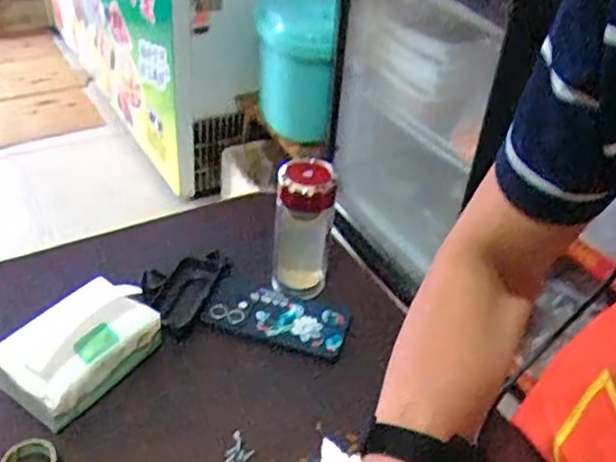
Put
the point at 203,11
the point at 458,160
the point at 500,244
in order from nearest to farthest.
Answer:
the point at 500,244, the point at 458,160, the point at 203,11

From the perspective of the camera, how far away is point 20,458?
0.569m

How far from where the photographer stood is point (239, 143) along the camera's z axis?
2.159m

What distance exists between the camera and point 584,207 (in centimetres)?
38.9

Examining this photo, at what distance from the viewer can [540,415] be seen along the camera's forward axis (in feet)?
1.976

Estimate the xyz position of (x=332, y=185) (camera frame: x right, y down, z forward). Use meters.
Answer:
(0.027, -0.050, 0.701)

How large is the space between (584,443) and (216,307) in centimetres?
40.2

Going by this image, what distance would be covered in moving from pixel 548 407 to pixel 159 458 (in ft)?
1.194

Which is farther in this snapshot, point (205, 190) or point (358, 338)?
point (205, 190)

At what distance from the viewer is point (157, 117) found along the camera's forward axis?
2275 millimetres

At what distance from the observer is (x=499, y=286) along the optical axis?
1.438ft

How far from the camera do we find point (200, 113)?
2.367 meters

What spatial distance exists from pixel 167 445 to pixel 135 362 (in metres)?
0.100

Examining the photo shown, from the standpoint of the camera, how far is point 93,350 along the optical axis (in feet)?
2.007

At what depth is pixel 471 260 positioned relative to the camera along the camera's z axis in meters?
0.436

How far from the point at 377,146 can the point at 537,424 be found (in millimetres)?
1255

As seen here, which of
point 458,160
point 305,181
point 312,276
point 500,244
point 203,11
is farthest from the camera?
point 203,11

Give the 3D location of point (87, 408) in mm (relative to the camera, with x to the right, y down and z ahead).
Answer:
(-214, 173, 611)

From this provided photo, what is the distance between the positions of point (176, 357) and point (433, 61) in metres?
0.904

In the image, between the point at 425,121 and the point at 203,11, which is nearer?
the point at 425,121

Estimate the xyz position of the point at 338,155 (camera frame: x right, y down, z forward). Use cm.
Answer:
(8.1, -20.2, 168.0)

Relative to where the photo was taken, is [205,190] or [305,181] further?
[205,190]

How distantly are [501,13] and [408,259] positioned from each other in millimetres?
580
